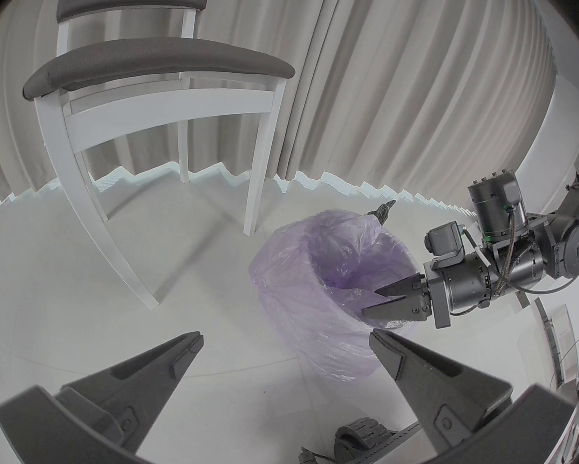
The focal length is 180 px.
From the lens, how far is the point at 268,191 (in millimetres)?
762

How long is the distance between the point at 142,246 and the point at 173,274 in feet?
0.473

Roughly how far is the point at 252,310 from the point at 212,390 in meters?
0.197

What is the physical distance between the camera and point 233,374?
29.2 cm

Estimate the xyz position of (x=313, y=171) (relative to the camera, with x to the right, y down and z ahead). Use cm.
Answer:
(11.7, -29.3, 85.5)

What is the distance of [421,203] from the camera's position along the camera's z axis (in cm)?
125.5

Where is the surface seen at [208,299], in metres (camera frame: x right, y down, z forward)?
(-0.192, 0.159, 0.386)

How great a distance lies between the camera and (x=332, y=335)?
18.7cm

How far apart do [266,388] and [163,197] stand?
0.669m

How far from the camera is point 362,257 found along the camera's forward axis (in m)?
0.340

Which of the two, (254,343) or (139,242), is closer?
(254,343)

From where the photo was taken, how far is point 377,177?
0.976 meters

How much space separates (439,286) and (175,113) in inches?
13.93

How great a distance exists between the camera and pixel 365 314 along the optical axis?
20.1 centimetres

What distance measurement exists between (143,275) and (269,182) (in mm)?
622

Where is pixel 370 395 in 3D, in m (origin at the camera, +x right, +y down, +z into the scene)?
(0.200, 0.384, 0.315)

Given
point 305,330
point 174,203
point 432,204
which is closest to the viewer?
point 305,330

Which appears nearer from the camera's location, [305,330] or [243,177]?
[305,330]

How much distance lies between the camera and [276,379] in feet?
1.009

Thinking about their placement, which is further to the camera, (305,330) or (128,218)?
(128,218)

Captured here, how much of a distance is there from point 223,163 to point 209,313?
0.638 m

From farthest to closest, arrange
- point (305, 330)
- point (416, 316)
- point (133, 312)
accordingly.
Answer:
point (133, 312)
point (305, 330)
point (416, 316)

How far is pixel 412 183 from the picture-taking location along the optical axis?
44.87 inches
